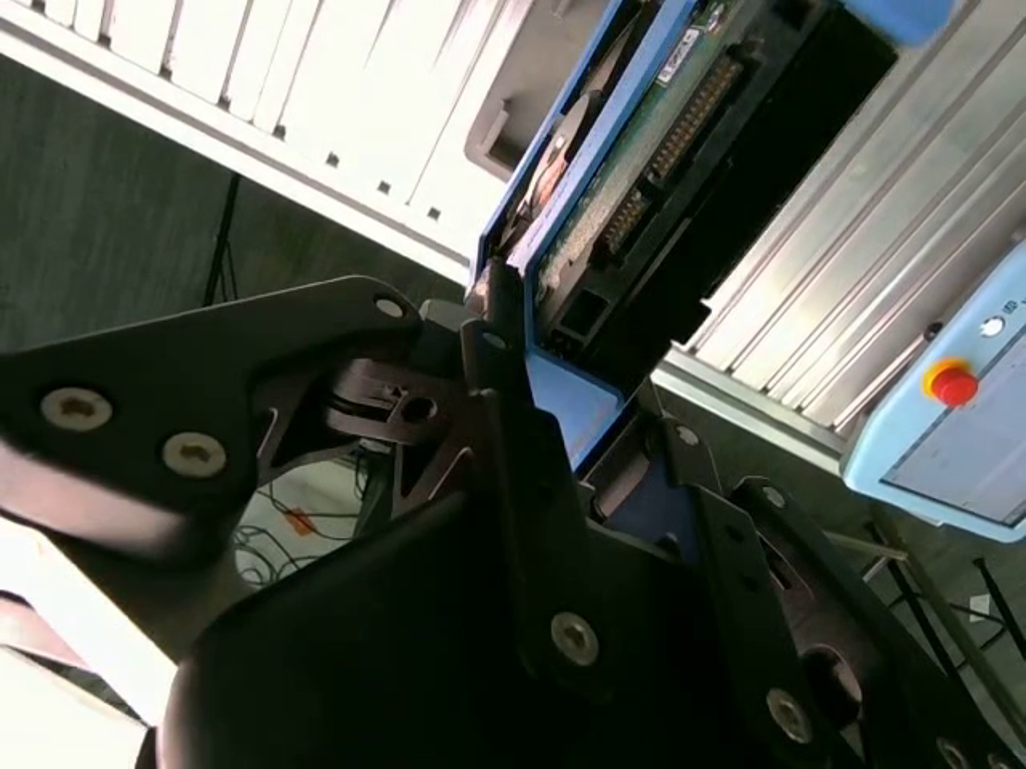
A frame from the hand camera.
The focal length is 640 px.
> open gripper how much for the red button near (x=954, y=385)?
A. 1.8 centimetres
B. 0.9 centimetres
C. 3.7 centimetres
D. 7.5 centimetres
C
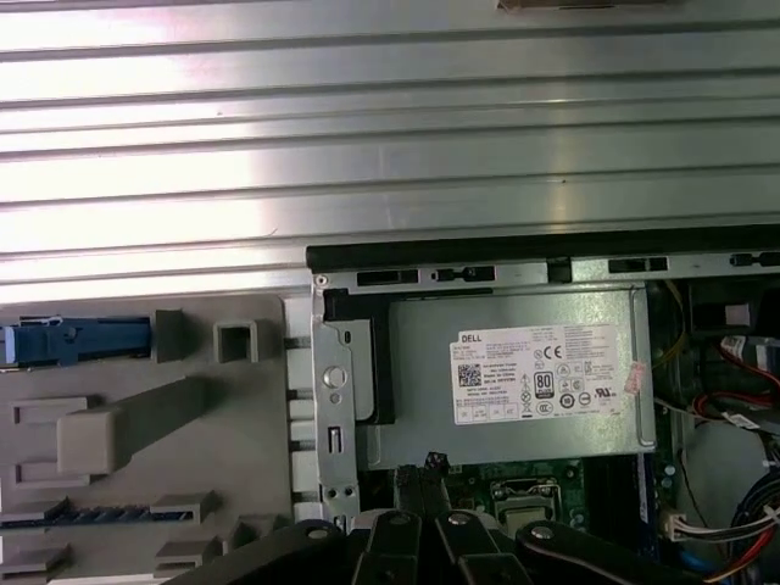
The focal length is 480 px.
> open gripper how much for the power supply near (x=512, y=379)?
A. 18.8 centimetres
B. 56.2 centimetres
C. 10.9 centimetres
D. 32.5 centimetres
C
